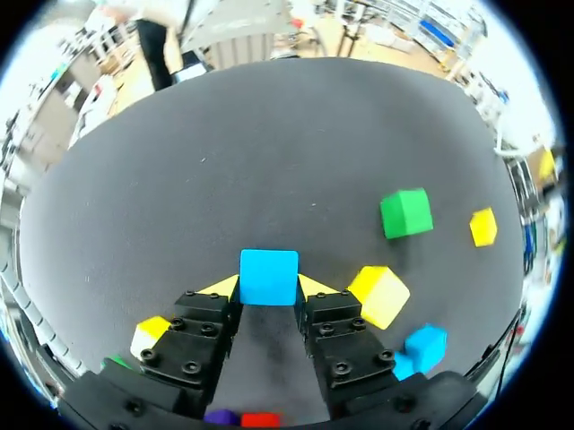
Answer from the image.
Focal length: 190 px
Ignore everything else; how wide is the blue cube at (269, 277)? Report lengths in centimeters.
2.9 cm
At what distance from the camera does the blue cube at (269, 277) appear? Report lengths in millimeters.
89 mm
